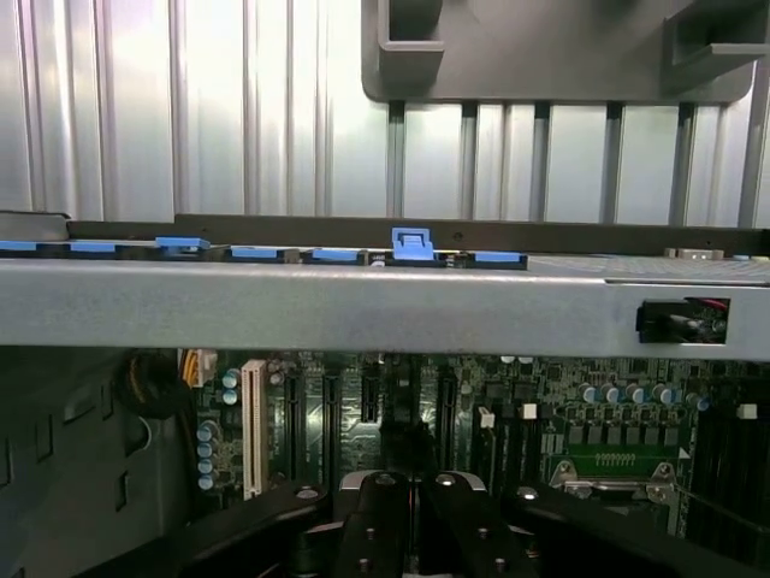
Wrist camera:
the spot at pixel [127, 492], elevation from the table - 70 mm.
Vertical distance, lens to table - 264 mm.
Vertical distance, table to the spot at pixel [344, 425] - 19 mm.
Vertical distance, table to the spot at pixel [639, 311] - 168 mm.
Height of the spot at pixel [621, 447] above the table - 22 mm.
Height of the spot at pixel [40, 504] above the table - 120 mm.
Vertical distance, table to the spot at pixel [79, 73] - 0 mm.
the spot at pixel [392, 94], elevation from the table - 0 mm.
